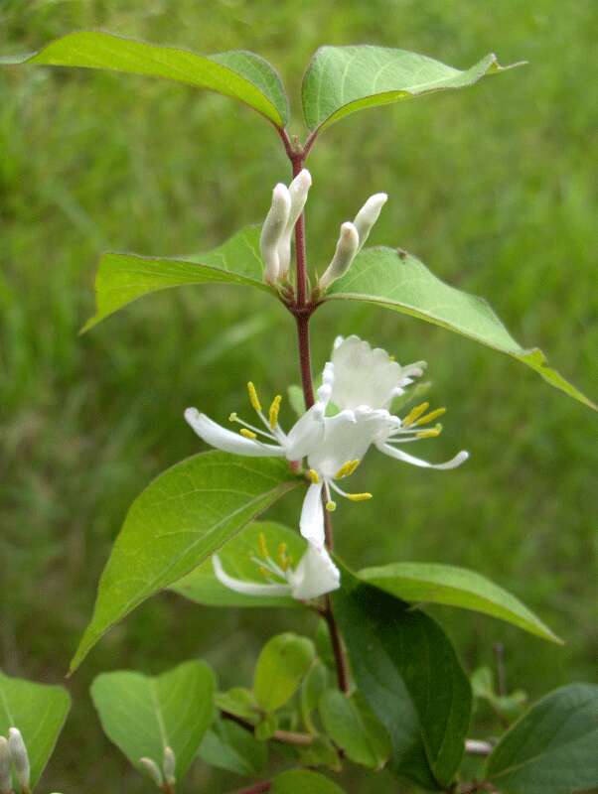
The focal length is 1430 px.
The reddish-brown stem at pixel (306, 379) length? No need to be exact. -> Somewhere around 3 in.
